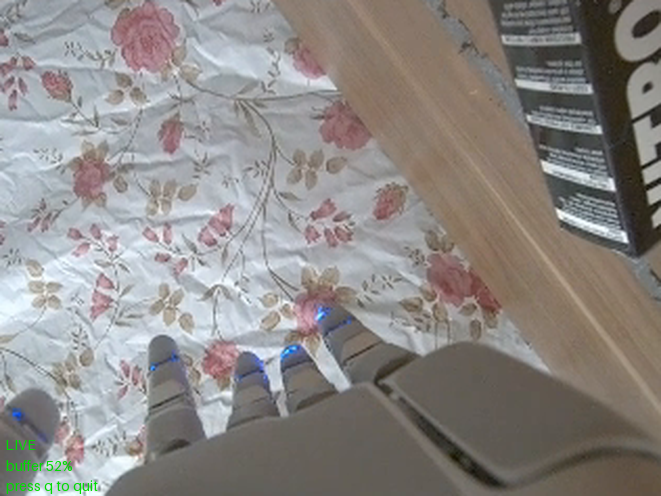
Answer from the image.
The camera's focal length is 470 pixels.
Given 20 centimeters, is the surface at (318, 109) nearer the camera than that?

nope

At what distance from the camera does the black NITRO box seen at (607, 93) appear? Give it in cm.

20.1 centimeters

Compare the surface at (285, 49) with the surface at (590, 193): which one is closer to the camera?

the surface at (590, 193)

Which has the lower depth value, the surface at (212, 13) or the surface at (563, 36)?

the surface at (563, 36)

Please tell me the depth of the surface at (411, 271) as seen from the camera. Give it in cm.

56.8 centimeters

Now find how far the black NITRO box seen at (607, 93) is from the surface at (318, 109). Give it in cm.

41.7 centimeters

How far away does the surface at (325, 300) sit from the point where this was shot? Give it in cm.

54.9 centimeters

